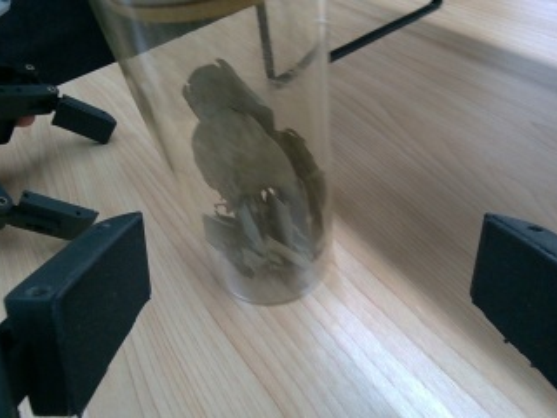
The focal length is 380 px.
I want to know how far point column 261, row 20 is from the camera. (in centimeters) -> 10.3 centimeters
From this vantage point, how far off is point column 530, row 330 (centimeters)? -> 7.8 centimeters
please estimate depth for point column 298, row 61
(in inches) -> 4.6 inches
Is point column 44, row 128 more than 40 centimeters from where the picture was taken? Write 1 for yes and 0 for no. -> 0
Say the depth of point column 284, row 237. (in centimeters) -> 15.6 centimeters
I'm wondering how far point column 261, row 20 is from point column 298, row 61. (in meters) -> 0.018 meters
